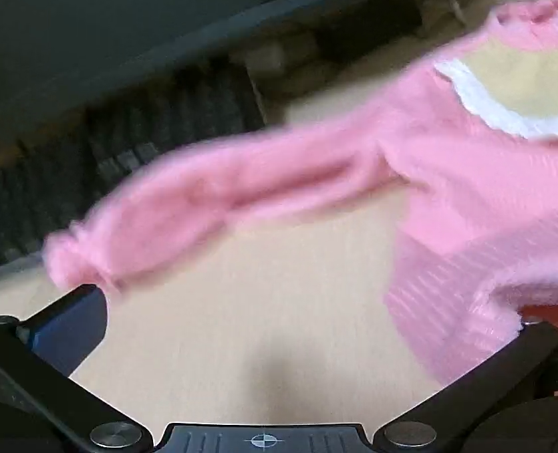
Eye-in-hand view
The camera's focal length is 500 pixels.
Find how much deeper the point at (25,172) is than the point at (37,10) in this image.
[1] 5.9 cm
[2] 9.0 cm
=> [2]
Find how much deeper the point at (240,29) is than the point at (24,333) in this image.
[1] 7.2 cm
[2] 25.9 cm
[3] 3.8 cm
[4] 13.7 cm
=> [2]
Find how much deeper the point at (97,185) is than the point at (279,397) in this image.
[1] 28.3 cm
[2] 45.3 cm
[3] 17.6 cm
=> [3]
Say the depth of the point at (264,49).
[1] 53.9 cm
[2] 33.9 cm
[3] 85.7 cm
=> [1]
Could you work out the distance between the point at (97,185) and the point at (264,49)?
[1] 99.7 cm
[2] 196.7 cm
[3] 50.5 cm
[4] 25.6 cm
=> [4]
